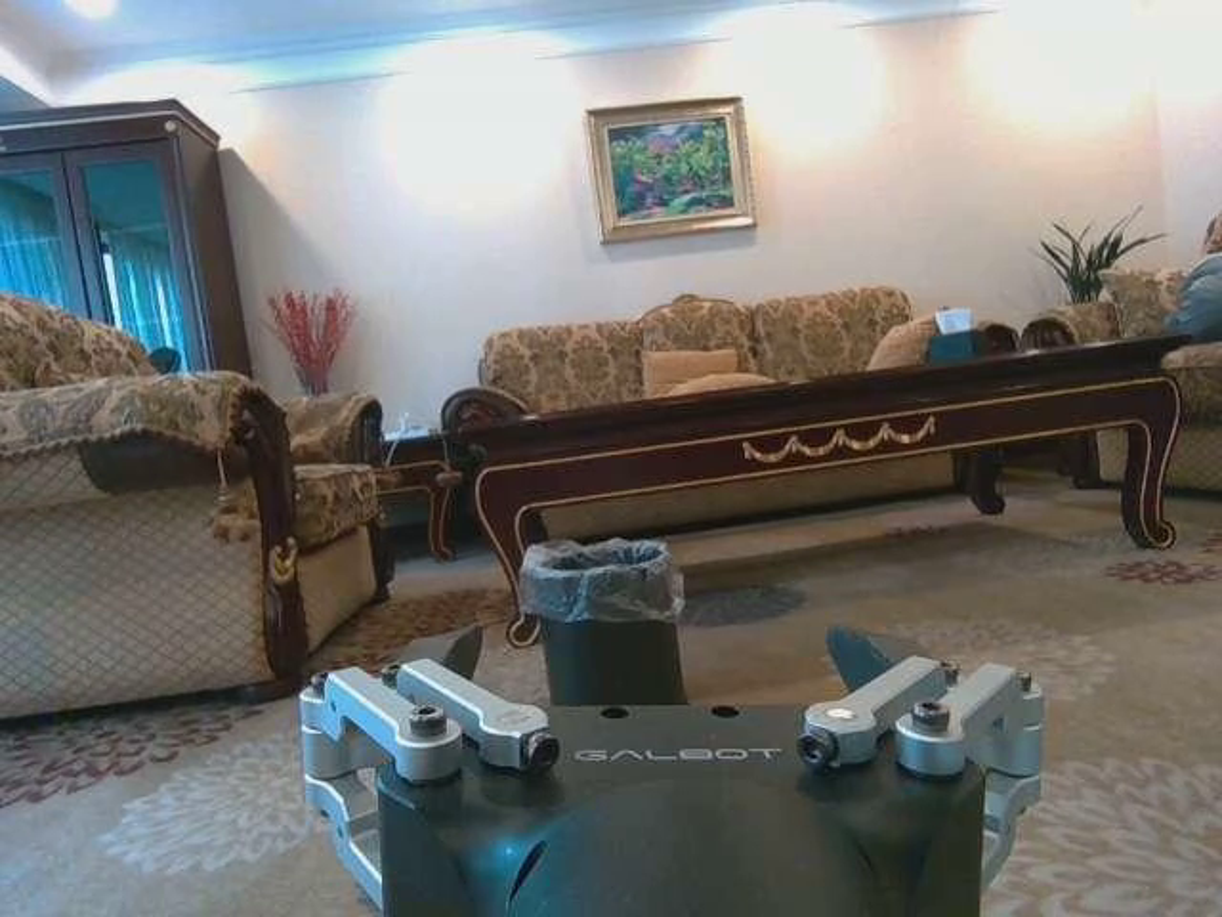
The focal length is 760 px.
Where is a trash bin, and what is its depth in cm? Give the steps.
Location: (604, 600)
Edge pixels: (541, 623), (675, 621)
Apparent size = sqrt((675 - 541)^2 + (623 - 621)^2) = 134 px
Physical size: about 20.5 cm
Distance from the camera = focal length * physical size / apparent size = 760 * 20.5 / 134 = 116.3 cm
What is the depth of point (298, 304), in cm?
352.0
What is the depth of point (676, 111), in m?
3.78
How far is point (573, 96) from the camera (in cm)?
377.0
